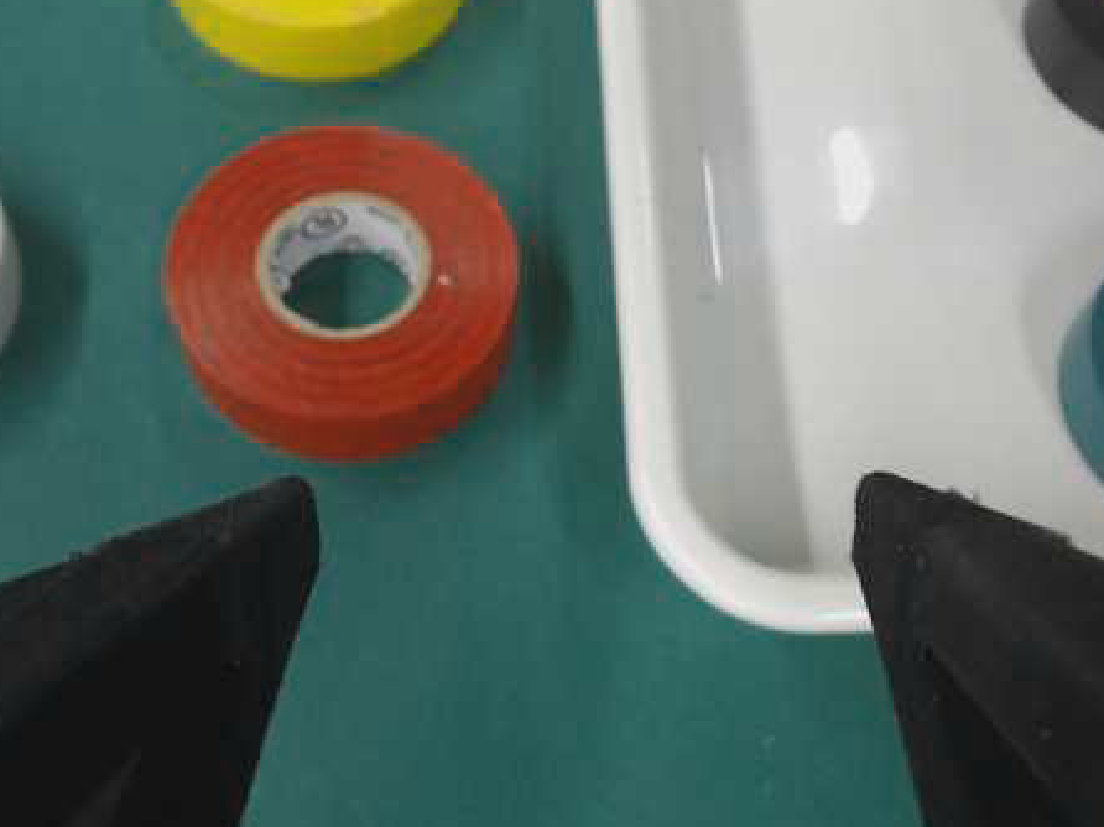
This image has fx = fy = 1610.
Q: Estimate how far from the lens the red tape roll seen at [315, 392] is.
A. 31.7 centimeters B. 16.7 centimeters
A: A
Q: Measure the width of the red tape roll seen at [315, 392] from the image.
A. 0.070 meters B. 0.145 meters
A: A
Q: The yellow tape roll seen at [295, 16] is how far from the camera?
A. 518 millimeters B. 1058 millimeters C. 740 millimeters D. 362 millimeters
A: D
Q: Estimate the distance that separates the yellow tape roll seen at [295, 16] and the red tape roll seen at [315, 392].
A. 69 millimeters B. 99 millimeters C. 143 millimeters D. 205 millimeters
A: B
